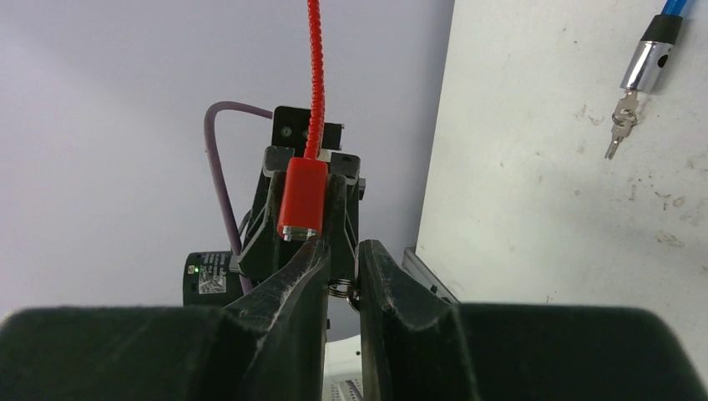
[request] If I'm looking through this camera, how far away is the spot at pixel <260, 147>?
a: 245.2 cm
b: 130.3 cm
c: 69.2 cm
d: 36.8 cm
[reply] c
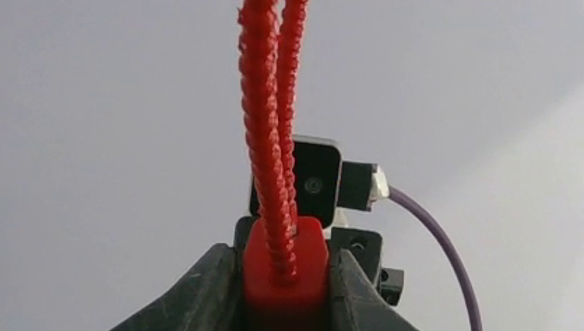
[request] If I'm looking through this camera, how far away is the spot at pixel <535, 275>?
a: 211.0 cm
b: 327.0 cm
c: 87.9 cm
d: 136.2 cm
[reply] c
